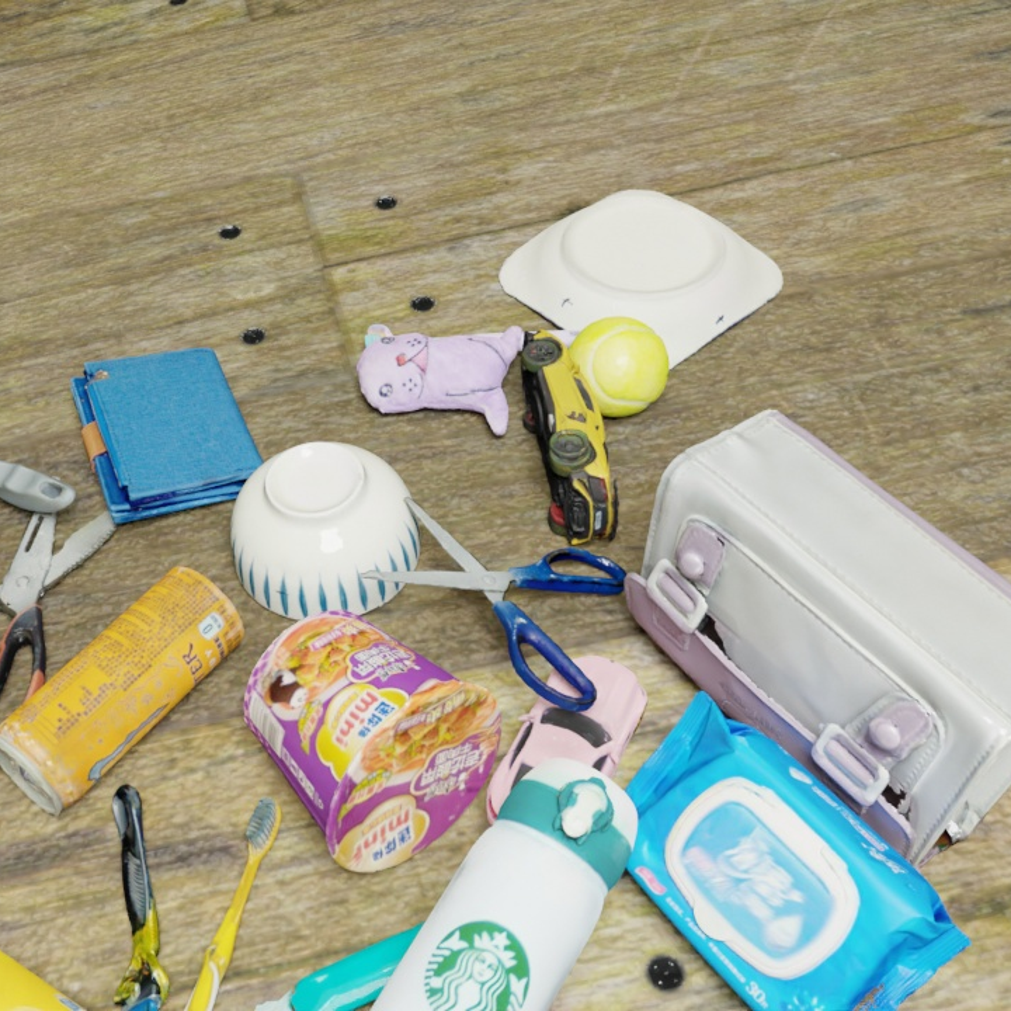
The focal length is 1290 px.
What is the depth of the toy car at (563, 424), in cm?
79.4
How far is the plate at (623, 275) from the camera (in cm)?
91.8
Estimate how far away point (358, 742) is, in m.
0.609
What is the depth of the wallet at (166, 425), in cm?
84.8
